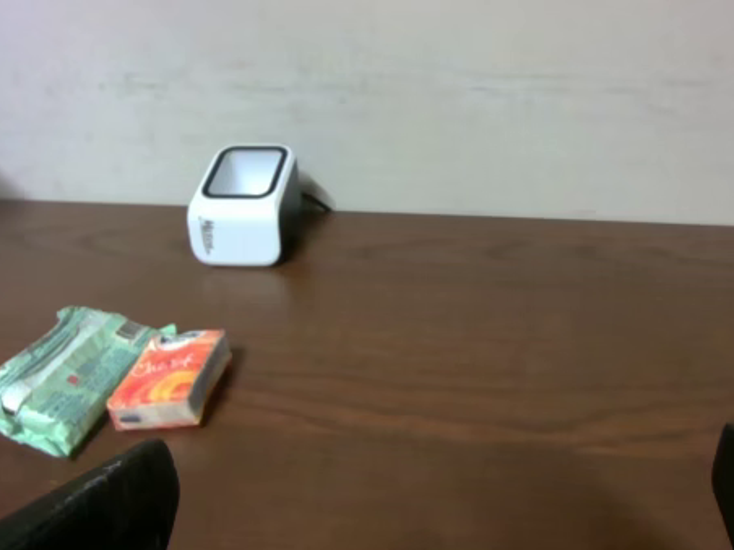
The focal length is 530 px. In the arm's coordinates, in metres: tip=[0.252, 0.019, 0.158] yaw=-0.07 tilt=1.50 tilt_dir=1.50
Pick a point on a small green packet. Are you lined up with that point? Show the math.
Small green packet: at (41, 398)
Where the gripper would land if lowered vertically: below the image
Error right in the image ≈ -0.237 m
Error up in the image ≈ 0.172 m
Image right, in the arm's axes = (cos(yaw), sin(yaw)) = (cos(-0.07), sin(-0.07)) = (0.998, -0.070)
Image up, in the arm's axes = (-sin(yaw), cos(yaw)) = (0.070, 0.998)
Move = error right · image right + error up · image up = -0.237 · (0.998, -0.070) + 0.172 · (0.070, 0.998) = (-0.224, 0.188) m
Goal = tip + move = (0.252, 0.019) + (-0.224, 0.188) = (0.028, 0.207) m
Length of the move = √((-0.224)² + 0.188²) = 0.292 m
Lined up (within 0.02 m)? 0.292 ≥ 0.02, so no
